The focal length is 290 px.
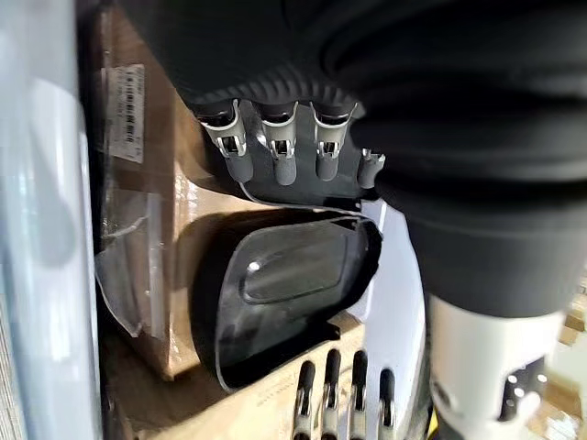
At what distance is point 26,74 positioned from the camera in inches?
3.82

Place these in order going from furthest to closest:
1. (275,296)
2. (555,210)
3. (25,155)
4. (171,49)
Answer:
1. (275,296)
2. (25,155)
3. (171,49)
4. (555,210)

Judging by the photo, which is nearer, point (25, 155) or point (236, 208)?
point (25, 155)

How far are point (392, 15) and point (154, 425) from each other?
274 millimetres

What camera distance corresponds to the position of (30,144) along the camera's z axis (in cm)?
10.2

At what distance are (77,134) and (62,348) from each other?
0.291ft

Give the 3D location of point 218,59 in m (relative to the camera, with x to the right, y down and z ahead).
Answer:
(-0.020, -0.043, 0.071)

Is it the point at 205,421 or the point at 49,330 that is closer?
the point at 49,330

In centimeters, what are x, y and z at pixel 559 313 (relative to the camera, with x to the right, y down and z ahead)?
(5.0, 1.5, 5.6)

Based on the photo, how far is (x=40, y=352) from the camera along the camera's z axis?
0.116 m

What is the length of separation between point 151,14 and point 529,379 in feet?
0.374

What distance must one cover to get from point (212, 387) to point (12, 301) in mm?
184

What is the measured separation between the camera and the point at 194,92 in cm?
8.6

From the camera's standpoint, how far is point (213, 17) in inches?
2.32

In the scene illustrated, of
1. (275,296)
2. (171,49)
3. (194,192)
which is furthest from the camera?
(275,296)

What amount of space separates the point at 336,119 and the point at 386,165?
0.081 meters

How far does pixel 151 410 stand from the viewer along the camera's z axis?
22.5 centimetres

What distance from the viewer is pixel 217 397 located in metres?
0.249

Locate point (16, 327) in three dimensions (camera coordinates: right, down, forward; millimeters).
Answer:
(-112, 36, 112)

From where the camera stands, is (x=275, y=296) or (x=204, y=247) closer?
(x=204, y=247)

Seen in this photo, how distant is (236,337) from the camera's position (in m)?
0.273

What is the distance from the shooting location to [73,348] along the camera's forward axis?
124mm

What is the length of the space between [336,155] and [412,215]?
0.118m
